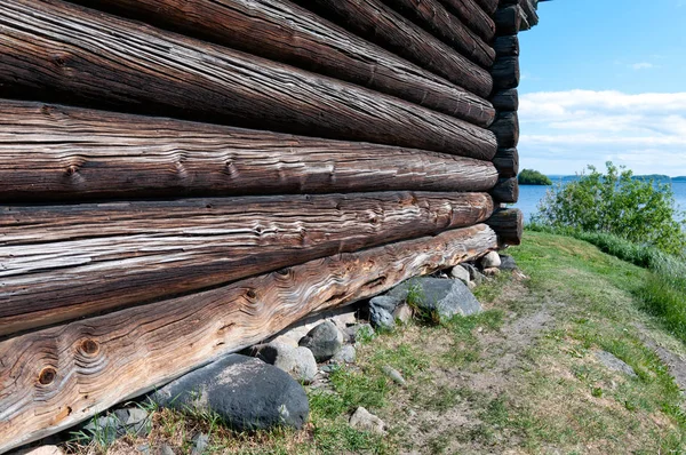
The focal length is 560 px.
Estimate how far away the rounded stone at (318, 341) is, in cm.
371.3
